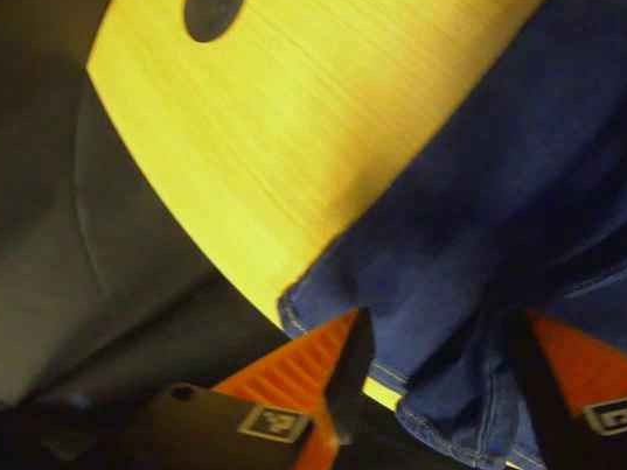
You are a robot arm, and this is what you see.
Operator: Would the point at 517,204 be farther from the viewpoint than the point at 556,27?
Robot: yep
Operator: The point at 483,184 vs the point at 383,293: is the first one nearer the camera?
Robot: yep
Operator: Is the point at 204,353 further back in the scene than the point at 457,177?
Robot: yep
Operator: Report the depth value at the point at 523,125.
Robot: Somewhere near 103 millimetres.
